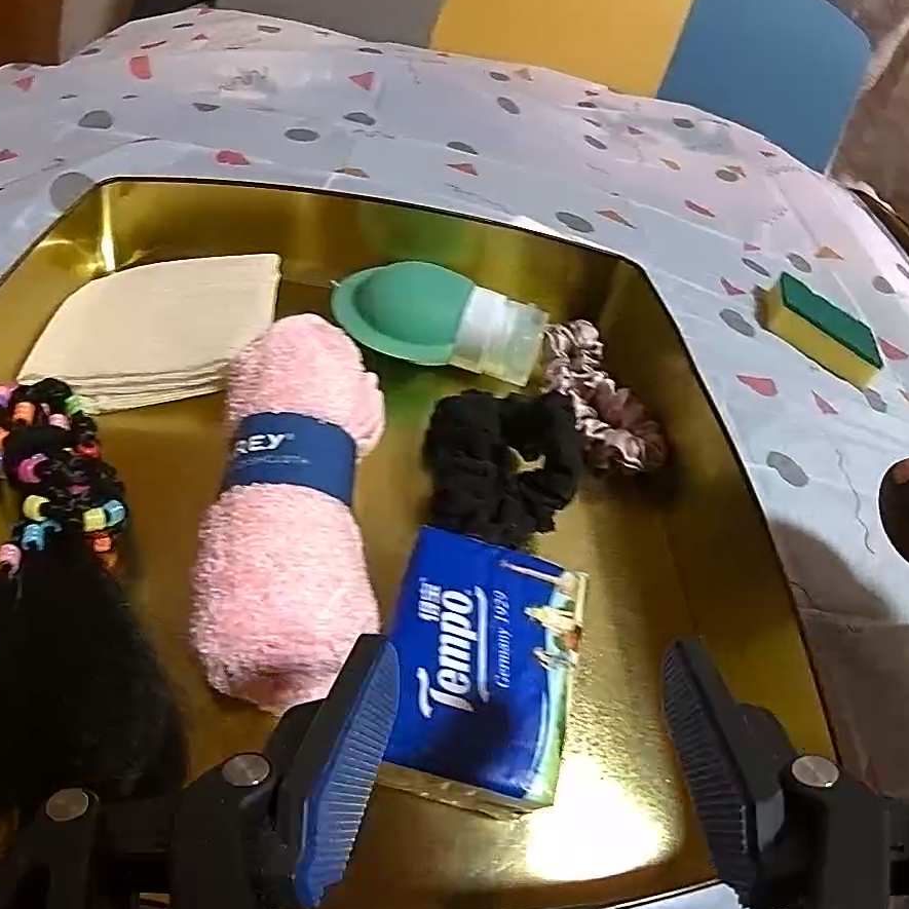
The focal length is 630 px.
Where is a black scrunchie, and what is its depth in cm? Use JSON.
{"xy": [504, 459], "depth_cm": 22.1}
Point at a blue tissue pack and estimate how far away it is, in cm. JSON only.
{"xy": [488, 621], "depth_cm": 16.7}
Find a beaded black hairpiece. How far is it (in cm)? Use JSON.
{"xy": [60, 695], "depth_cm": 11.7}
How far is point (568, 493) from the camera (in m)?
0.22
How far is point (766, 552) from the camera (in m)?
0.20
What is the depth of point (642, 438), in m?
0.26
